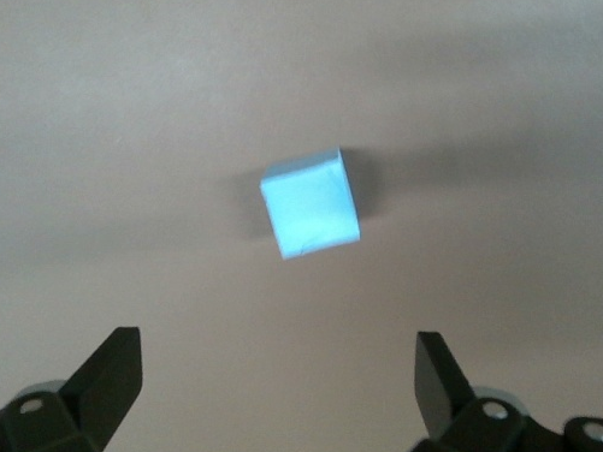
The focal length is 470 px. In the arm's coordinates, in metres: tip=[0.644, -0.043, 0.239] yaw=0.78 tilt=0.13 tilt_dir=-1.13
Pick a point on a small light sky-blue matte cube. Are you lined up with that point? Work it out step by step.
Small light sky-blue matte cube: pixel (306, 191)
Where the gripper would land: (303, 219)
Gap right in the picture ~ 0.002 m
Gap up in the picture ~ 0.021 m
Picture right, in the arm's axes = (cos(yaw), sin(yaw)) = (cos(0.78), sin(0.78)) = (0.711, 0.703)
Picture up, in the arm's axes = (-sin(yaw), cos(yaw)) = (-0.703, 0.711)
Move = gap right * picture right + gap up * picture up = 0.002 * (0.711, 0.703) + 0.021 * (-0.703, 0.711) = (-0.013, 0.016) m
Goal = tip + move = (0.644, -0.043) + (-0.013, 0.016) = (0.631, -0.027) m
Length of the move = sqrt((-0.013)**2 + 0.016**2) = 0.021 m
Lined up (within 0.02 m)? 0.021 >= 0.02, so no
